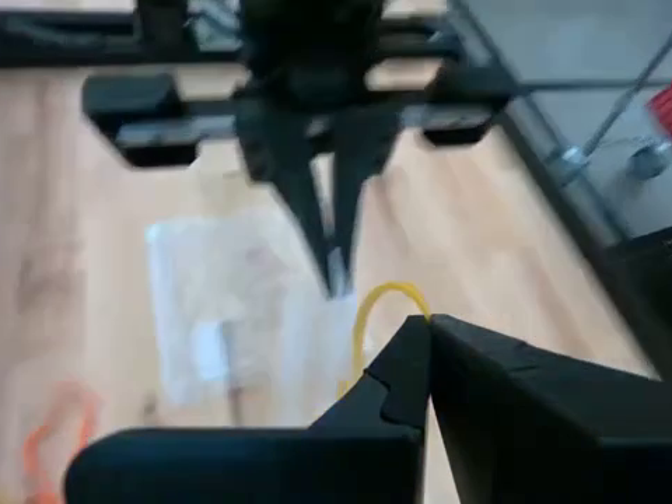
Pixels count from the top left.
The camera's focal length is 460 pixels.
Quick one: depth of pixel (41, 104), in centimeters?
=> 47.2
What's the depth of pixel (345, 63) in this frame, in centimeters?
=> 19.7
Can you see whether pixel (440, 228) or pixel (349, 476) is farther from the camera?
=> pixel (440, 228)
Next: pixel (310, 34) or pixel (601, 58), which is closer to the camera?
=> pixel (310, 34)
